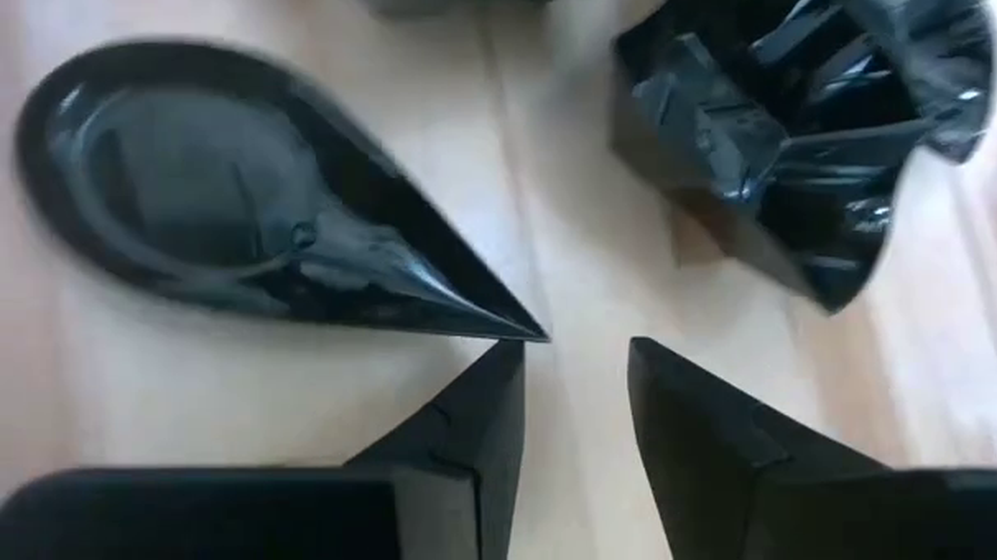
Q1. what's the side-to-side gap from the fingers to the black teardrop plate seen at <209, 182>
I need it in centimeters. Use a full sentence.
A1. Seen from the wrist camera, the black teardrop plate seen at <209, 182> is offset from the fingertips by 6.7 centimeters to the left.

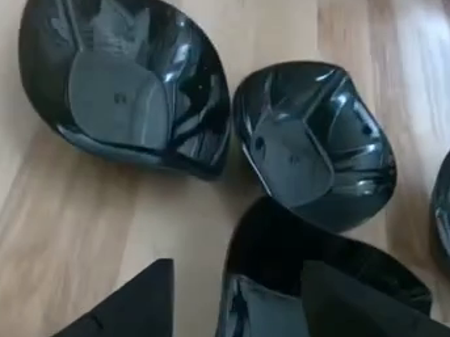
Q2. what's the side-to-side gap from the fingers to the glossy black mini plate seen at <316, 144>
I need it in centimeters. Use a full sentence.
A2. Seen from the wrist camera, the glossy black mini plate seen at <316, 144> is offset from the fingertips by 4.4 centimeters to the right.

